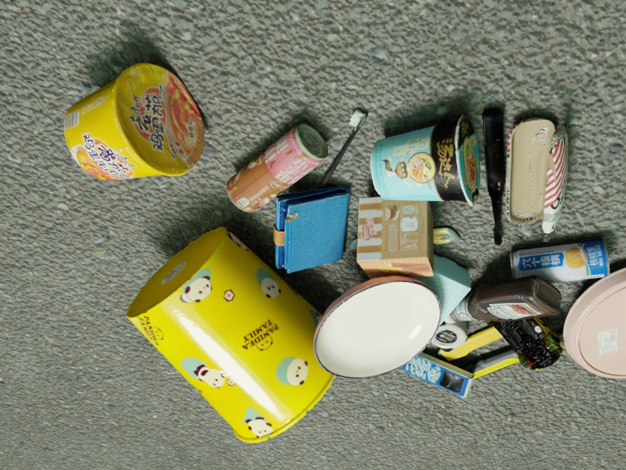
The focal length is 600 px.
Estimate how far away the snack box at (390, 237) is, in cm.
82.0
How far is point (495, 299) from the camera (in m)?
0.867
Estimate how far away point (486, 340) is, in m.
0.997
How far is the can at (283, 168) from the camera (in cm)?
80.1
